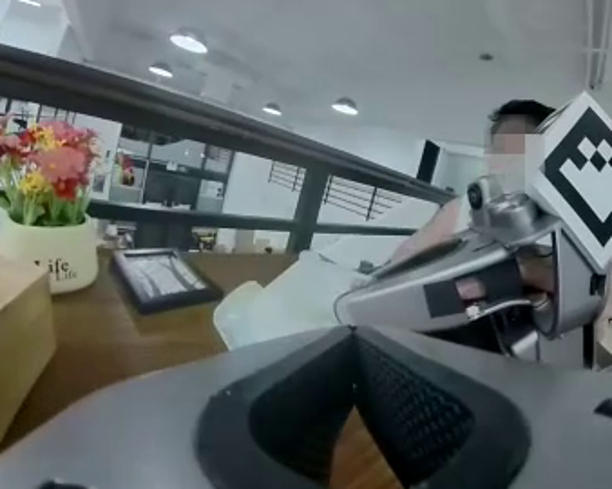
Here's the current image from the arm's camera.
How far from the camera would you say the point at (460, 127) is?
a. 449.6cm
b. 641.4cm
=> a
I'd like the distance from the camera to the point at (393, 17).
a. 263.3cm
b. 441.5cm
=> a
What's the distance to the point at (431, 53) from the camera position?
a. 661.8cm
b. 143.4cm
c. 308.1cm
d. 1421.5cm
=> c
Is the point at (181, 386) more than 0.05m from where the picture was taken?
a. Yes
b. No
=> a
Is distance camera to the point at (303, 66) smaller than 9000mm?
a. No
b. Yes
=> b
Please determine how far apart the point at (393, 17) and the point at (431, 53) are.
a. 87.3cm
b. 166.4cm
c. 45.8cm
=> a
